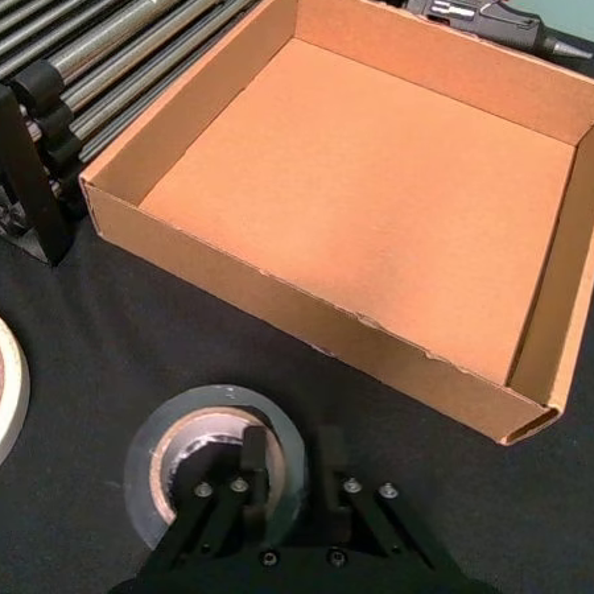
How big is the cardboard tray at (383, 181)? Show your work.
True span ≈ 20.1 cm
Edges: (185, 73), (593, 282)
Apparent span = √((593 - 185)² + (282 - 73)²) = 458 px
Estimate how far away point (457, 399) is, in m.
0.20
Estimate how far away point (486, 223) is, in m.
0.27
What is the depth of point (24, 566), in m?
0.17
